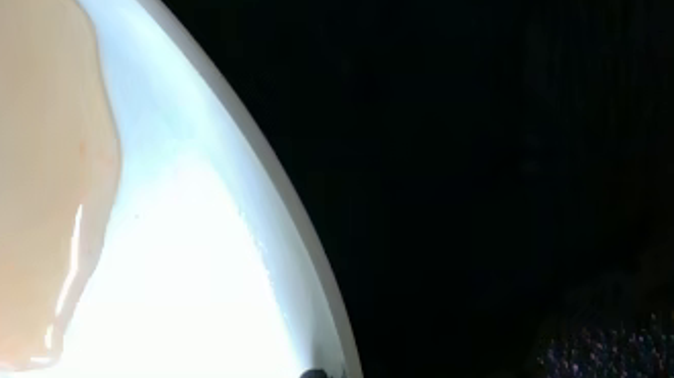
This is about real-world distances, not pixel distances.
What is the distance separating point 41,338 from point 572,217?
0.265 feet

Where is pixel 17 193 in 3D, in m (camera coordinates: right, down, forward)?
(-0.047, 0.001, 0.096)

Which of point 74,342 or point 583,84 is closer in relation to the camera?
point 583,84

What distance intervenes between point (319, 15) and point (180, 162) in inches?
1.08

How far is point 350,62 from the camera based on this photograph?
0.084 metres

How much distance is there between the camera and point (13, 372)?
106 mm

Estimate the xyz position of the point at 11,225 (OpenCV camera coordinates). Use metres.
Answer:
(-0.049, 0.005, 0.098)

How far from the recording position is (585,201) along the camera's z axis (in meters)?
0.085

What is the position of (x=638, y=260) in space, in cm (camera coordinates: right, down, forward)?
(3.9, 0.9, 8.6)

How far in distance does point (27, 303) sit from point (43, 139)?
27 mm

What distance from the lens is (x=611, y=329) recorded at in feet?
0.293

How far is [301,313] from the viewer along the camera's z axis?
0.093m

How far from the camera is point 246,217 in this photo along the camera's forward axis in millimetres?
91

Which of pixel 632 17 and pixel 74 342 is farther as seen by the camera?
pixel 74 342

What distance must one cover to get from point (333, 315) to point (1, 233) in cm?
5.2

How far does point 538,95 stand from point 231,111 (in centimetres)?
3.9

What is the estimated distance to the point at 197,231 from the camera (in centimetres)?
9.3

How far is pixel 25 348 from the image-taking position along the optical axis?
104mm

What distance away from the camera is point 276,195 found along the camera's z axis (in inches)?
3.47
